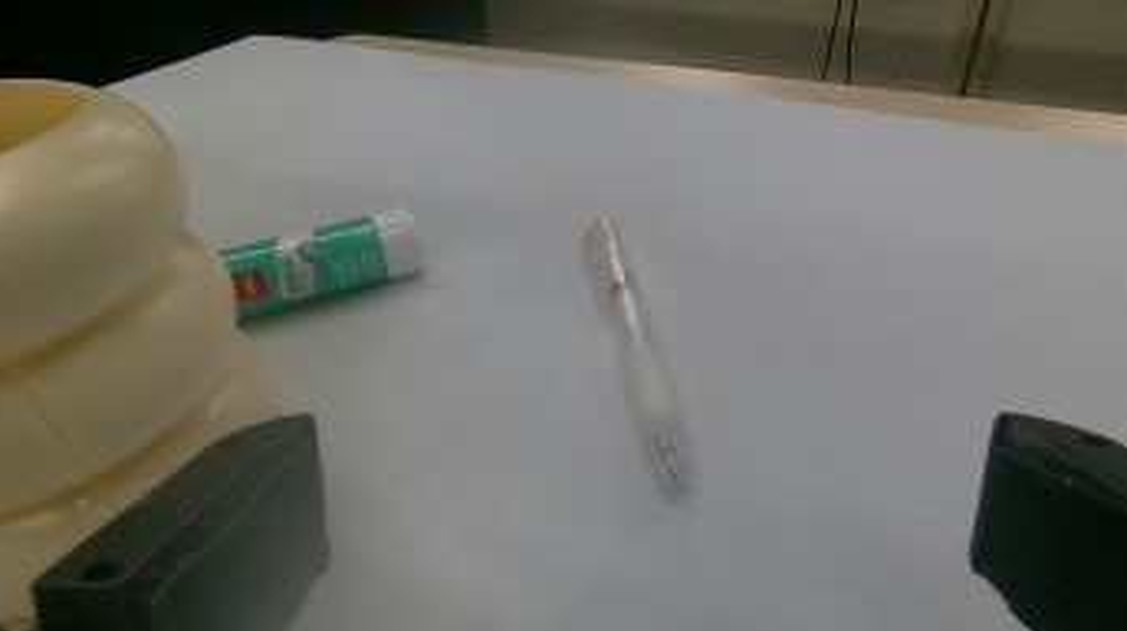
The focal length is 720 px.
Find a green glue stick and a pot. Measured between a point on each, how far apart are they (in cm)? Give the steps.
Green glue stick: pixel (326, 261), depth ≈ 25.9 cm
Pot: pixel (37, 330), depth ≈ 13.3 cm
Gap in the image plane ≈ 3.7 cm
Depth gap = 25.9 - 13.3 = 12.6 cm
Total distance = √(gap in the image plane² + depth gap²) = √(3.7² + 12.6²) = 13.1 cm
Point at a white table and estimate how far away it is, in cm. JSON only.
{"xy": [875, 244], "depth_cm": 27.2}
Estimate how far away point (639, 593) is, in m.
0.164
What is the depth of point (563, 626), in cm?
15.9
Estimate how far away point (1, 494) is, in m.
0.141
